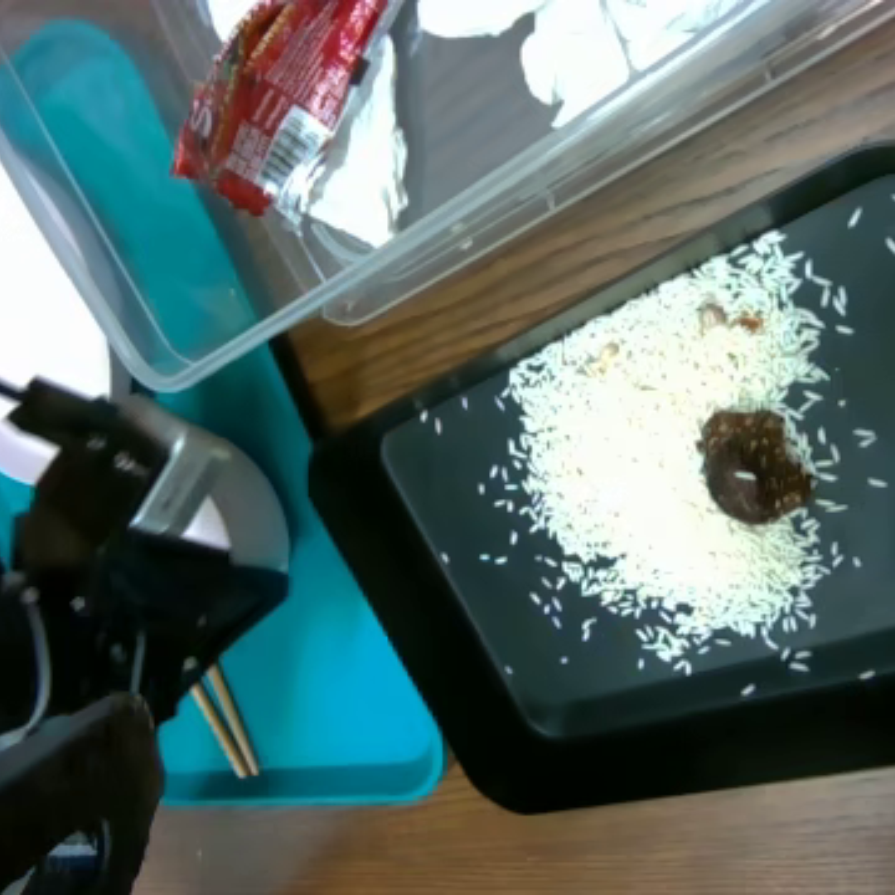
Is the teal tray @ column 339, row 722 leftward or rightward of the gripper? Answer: left
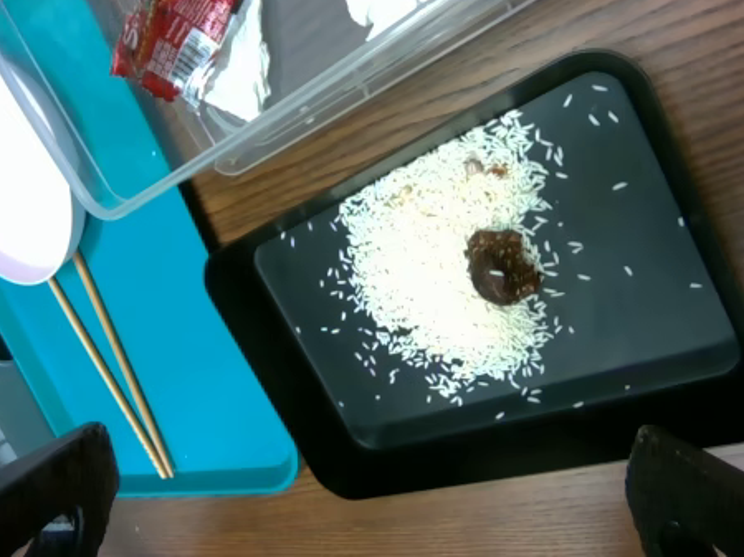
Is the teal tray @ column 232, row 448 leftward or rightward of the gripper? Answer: left
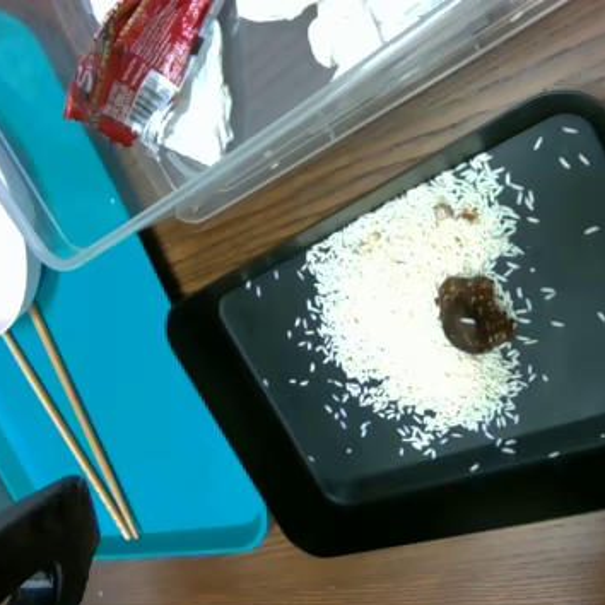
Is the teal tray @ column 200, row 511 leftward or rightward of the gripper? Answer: left
